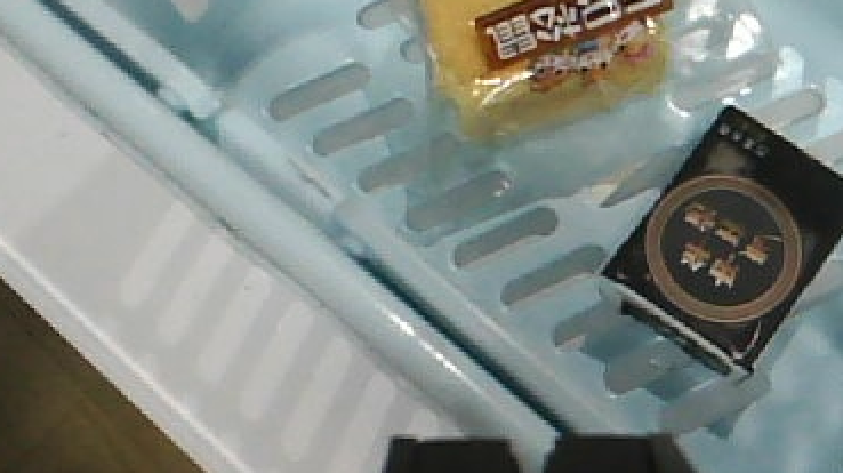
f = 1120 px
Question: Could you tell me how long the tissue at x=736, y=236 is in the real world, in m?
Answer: It comes to about 0.074 meters.

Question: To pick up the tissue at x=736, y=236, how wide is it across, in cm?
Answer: About 5.3 centimeters, judging by the image.

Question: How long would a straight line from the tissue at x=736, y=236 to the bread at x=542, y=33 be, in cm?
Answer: The distance is about 8.9 centimeters.

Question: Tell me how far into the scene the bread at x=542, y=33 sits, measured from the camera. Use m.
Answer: Approximately 0.357 meters.

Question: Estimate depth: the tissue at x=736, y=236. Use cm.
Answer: About 35.3 centimeters from the camera.

